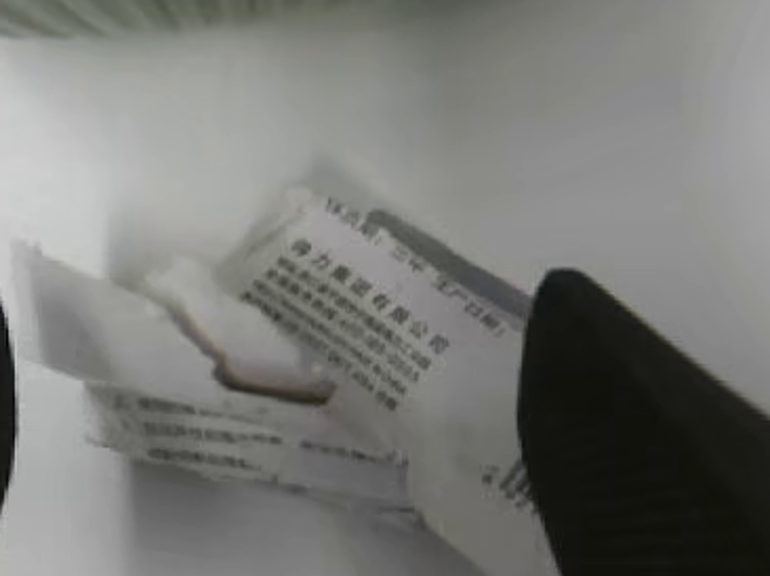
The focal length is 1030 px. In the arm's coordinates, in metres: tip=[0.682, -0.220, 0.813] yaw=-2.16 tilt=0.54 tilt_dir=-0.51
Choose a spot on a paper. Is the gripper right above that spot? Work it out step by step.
Paper: pixel (318, 360)
Where the gripper would land: (277, 335)
Offset right in the picture: about 0.006 m
Offset up in the picture: about -0.004 m
Picture right, in the arm's axes = (cos(yaw), sin(yaw)) = (cos(-2.16), sin(-2.16)) = (-0.556, -0.831)
Picture up, in the arm's axes = (-sin(yaw), cos(yaw)) = (0.831, -0.556)
Move = offset right * picture right + offset up * picture up = 0.006 * (-0.556, -0.831) + (-0.004) * (0.831, -0.556) = (-0.007, -0.003) m
Goal = tip + move = (0.682, -0.220) + (-0.007, -0.003) = (0.675, -0.223) m
Length of the move = sqrt((-0.007)^2 + (-0.003)^2) = 0.008 m
Lined up (within 0.02 m)? 0.008 < 0.02, so yes
